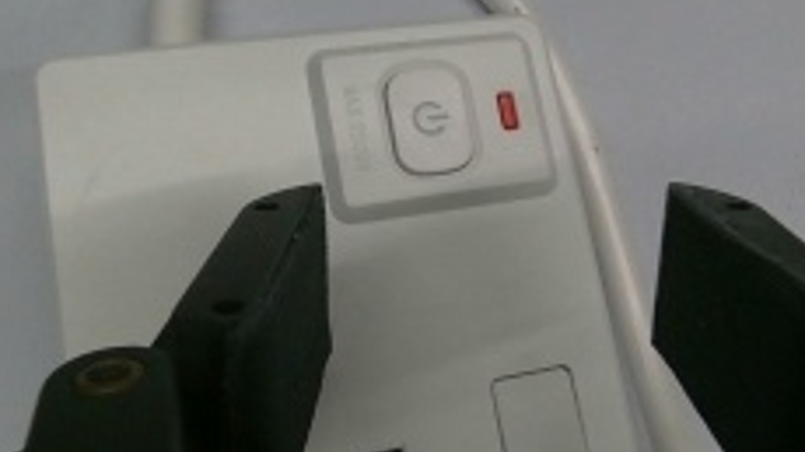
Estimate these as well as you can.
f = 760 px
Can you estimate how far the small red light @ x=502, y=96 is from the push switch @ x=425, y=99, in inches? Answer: 0.5
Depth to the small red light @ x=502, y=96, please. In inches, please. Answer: 5.1
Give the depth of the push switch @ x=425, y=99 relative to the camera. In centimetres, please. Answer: 12.6
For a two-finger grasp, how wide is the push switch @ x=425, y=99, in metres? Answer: 0.014
